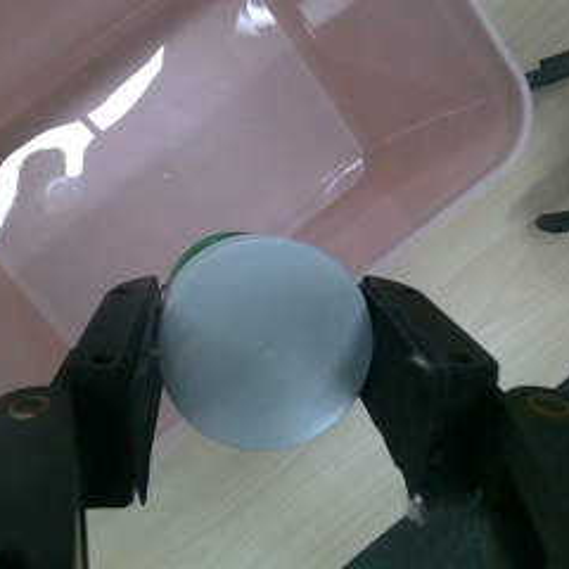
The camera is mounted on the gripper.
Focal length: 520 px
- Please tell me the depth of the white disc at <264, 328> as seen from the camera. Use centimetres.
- Approx. 8.9 cm.
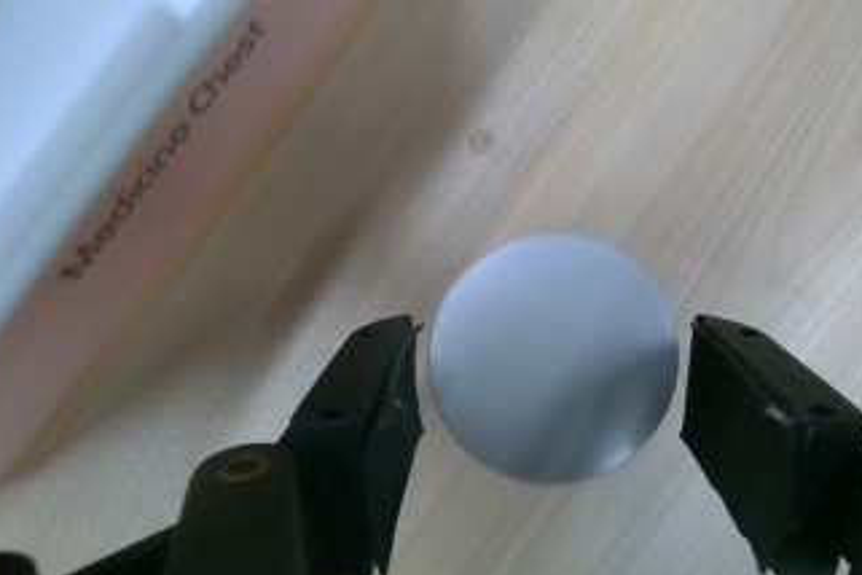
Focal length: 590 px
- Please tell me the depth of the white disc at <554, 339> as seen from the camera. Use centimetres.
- Approx. 8.7 cm.
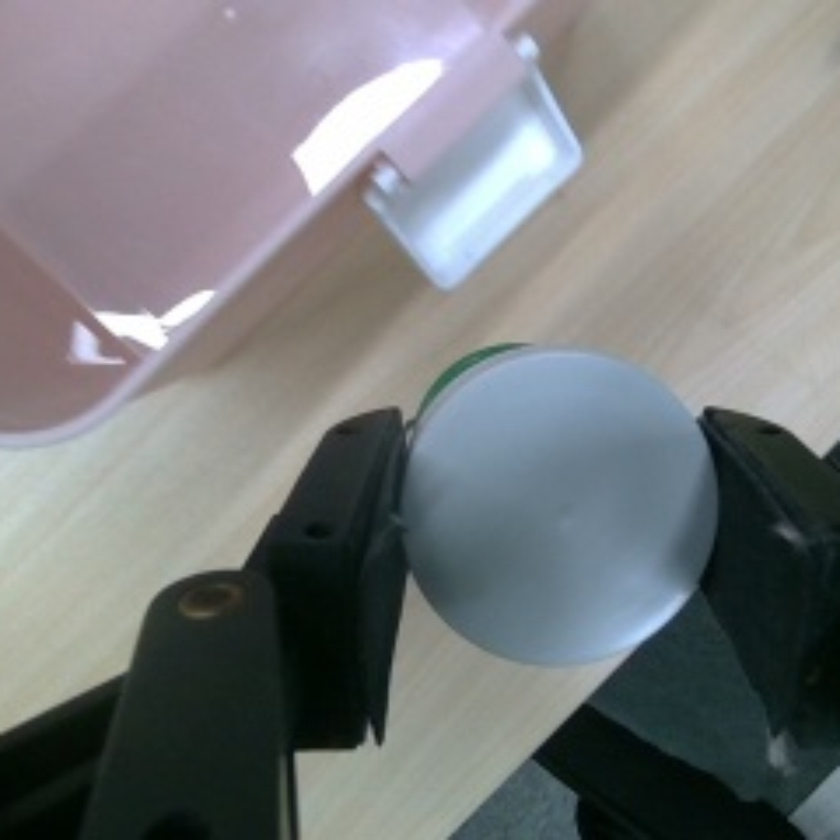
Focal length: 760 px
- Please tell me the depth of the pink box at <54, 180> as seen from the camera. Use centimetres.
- Approx. 24.4 cm.
